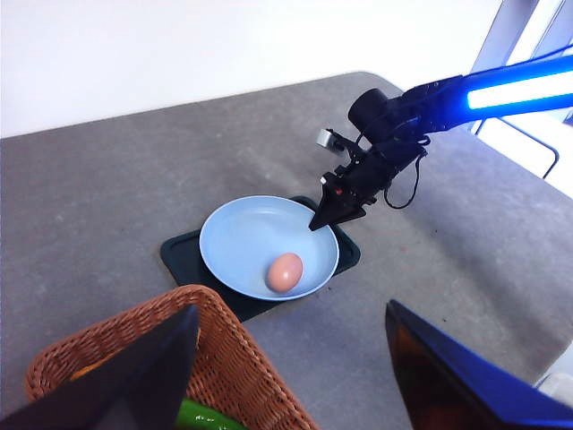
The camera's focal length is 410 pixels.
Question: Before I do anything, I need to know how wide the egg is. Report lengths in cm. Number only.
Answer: 4.9

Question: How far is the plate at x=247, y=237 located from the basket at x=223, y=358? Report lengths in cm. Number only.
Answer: 21.2

